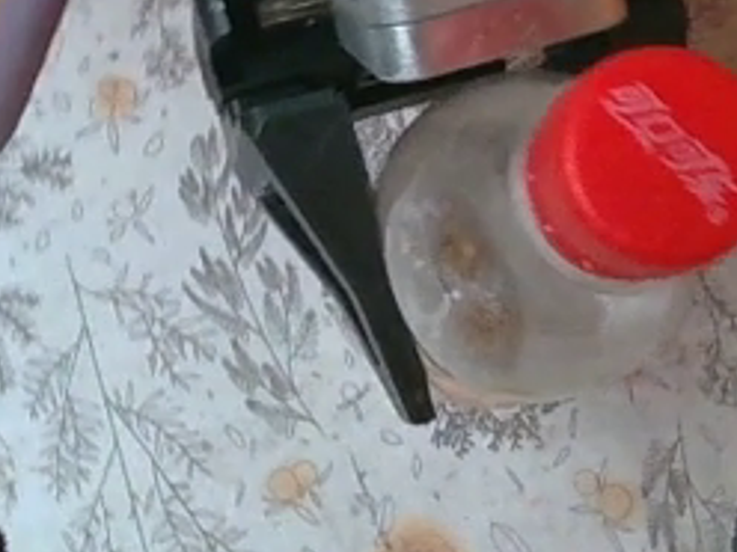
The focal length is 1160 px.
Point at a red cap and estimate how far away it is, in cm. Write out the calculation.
Position in the image: (649, 161)
Opposite edges: (600, 64), (702, 269)
Size in pixels = √((702 − 600)² + (269 − 64)²) = 229 px
Actual size ≈ 2.8 cm
Depth = focal length × actual size / size in pixels = 1160 × 2.8 / 229 = 14.2 cm
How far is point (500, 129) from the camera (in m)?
0.19
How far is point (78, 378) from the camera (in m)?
0.38
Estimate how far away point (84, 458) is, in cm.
37.5
